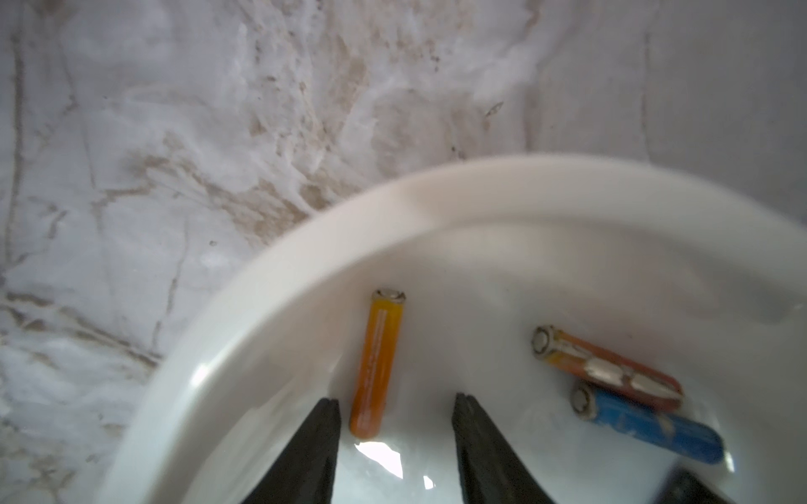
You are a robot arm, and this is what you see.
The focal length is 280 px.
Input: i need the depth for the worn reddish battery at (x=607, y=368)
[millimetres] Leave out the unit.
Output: 85
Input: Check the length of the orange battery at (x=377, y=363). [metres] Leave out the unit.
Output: 0.048
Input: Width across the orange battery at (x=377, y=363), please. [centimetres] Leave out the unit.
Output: 1.0
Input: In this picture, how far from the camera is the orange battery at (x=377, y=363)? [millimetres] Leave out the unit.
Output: 92
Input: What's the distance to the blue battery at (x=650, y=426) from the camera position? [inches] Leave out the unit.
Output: 3.3
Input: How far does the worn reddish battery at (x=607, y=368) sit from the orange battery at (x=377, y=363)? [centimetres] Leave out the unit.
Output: 7.0
